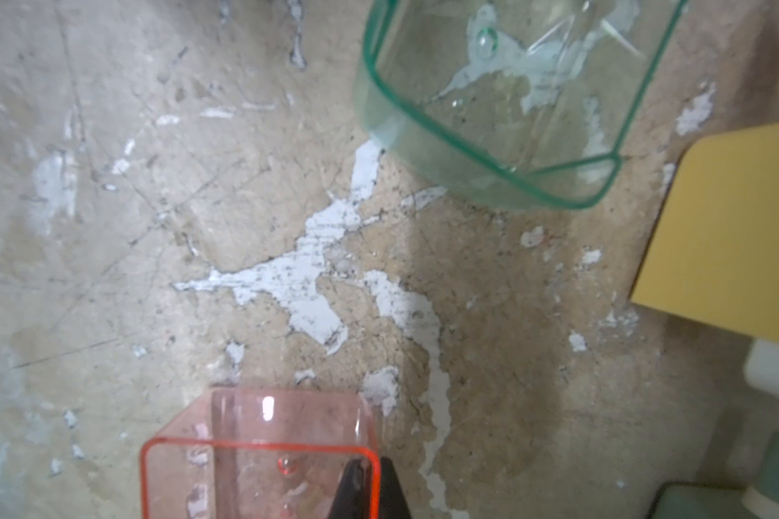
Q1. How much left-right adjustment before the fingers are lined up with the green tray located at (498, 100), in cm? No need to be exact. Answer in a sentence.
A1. Lining my fingers up with the green tray located at (498, 100) takes a sideways move of 4cm to the right.

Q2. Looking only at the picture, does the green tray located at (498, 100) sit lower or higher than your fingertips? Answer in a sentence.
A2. In the picture, the green tray located at (498, 100) appears higher than the fingertips.

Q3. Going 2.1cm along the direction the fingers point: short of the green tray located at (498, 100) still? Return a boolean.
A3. true

